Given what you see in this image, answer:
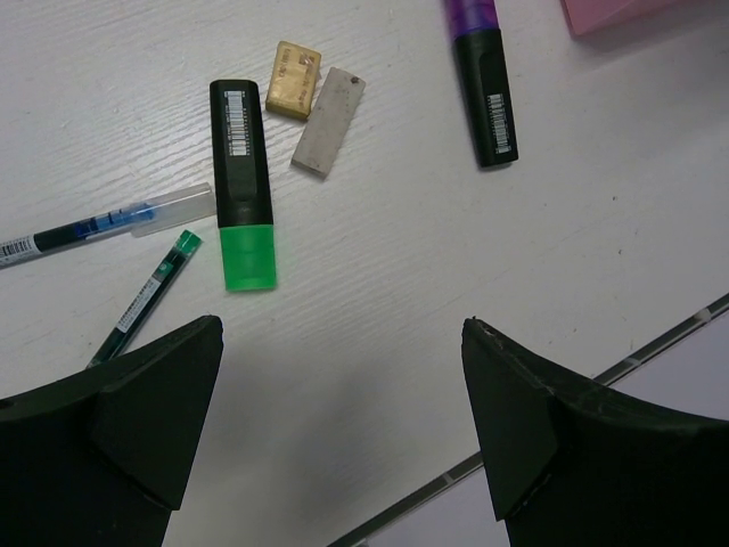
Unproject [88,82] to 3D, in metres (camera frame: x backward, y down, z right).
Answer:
(-0.214, -0.094, -0.129)

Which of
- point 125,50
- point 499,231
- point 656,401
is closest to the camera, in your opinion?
point 125,50

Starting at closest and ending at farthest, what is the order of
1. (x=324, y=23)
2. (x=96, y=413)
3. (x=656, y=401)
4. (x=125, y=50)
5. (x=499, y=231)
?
(x=96, y=413) < (x=125, y=50) < (x=324, y=23) < (x=499, y=231) < (x=656, y=401)

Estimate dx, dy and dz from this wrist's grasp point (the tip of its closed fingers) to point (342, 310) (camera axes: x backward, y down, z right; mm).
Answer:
(-100, 1, -2)

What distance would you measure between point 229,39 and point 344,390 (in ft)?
0.644

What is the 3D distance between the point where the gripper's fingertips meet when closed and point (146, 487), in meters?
0.072

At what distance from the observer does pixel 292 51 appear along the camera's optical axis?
223mm

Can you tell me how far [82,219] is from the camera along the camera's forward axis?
0.216 m

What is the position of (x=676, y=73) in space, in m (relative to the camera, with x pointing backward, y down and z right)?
(-0.292, -0.135, 0.212)

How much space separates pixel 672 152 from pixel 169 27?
31.7 cm

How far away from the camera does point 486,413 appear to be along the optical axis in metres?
0.120

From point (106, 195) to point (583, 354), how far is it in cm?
29.4

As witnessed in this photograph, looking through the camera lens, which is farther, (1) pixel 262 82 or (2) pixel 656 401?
(2) pixel 656 401

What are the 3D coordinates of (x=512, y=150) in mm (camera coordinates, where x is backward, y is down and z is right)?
(-256, -73, 90)

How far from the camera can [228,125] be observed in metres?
0.218

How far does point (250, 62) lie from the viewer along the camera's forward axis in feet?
0.755

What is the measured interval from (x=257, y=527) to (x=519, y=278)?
21.0 centimetres

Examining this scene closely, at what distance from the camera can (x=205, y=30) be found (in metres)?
0.225

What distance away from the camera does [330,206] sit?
0.245 meters

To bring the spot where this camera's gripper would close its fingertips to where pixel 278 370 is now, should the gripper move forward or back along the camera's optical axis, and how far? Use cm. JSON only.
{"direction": "forward", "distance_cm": 9.4}

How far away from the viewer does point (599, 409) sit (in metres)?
0.073

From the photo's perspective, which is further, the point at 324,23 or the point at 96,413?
the point at 324,23

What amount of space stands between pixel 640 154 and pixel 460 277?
0.150 m

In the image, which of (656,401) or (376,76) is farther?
(656,401)

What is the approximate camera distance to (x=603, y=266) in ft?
0.945

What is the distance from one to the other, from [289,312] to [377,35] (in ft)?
0.524

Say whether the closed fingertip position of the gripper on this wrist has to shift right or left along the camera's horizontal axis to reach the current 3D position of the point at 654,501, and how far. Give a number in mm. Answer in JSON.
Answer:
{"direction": "right", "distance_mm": 44}
